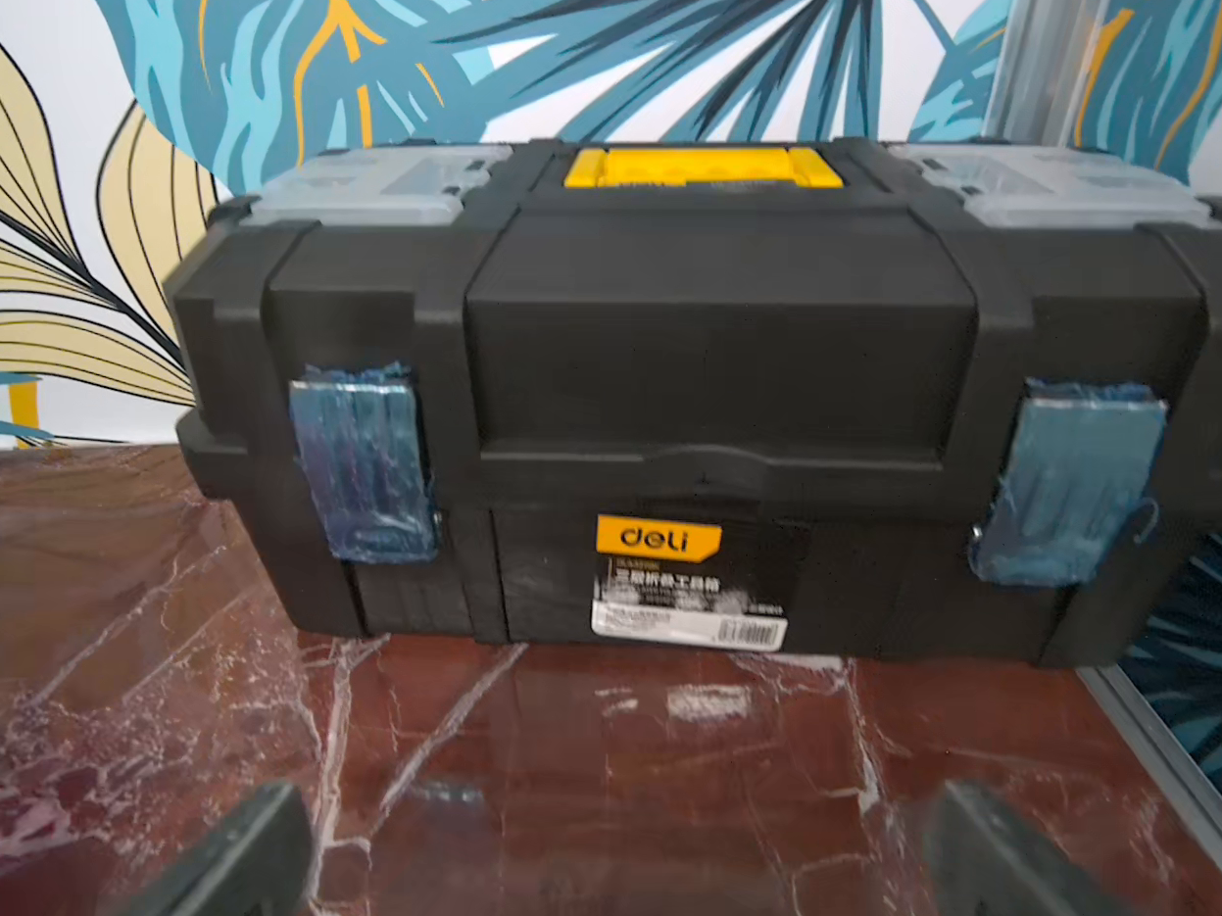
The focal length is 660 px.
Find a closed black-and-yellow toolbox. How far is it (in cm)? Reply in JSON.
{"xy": [708, 400], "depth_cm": 23.5}
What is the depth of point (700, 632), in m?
0.296
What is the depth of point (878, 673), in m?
0.303
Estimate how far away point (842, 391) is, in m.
0.230
